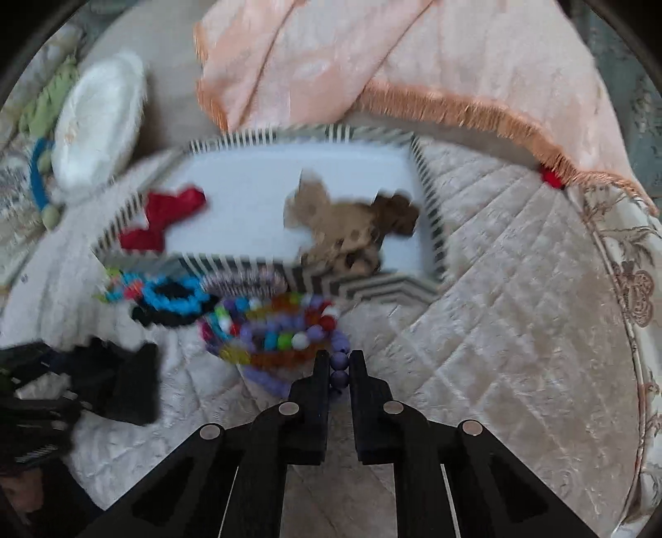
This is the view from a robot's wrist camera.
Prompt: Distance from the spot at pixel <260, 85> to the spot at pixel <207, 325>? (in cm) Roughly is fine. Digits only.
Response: 42

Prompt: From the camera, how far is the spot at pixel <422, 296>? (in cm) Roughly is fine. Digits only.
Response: 16

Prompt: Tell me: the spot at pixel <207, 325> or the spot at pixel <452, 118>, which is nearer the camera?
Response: spot at pixel <207, 325>

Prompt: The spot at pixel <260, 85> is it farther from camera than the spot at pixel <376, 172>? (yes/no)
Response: Yes

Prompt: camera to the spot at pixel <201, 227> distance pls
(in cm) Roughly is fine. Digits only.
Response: 23

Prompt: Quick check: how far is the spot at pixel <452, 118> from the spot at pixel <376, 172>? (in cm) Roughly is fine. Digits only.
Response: 19

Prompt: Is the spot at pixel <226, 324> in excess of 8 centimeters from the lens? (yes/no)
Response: Yes

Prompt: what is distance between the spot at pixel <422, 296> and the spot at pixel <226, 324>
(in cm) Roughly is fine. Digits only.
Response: 13

